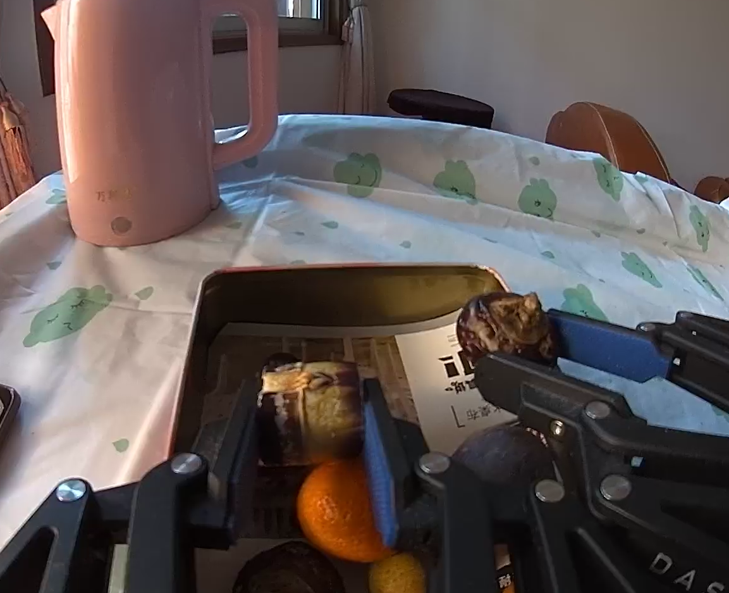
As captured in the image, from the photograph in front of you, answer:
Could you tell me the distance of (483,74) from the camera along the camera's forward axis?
2.064 m

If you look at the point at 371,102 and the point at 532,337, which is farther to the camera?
the point at 371,102

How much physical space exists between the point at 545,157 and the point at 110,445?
0.455 meters

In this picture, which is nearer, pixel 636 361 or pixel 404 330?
pixel 636 361

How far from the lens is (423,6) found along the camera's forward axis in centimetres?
191.2

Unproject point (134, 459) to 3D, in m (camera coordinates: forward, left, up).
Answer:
(0.134, 0.096, -0.071)

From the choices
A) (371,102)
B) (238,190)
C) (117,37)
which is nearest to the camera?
(117,37)

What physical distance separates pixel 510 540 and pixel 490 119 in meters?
2.153

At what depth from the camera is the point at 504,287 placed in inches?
7.30

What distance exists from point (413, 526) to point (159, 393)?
14.6cm

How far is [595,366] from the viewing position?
13.0 cm

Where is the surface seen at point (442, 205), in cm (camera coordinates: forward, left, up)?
(33.7, -7.1, 8.1)

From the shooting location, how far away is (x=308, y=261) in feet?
0.852

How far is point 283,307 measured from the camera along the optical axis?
7.67 inches

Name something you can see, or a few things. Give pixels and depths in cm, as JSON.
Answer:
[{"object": "tin tray", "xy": [259, 297], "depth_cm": 18.8}, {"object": "brown chunk", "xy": [310, 417], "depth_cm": 10.1}]

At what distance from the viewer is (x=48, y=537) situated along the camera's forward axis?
1.74 inches

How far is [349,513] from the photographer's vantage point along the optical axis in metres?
0.101

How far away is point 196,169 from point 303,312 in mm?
167
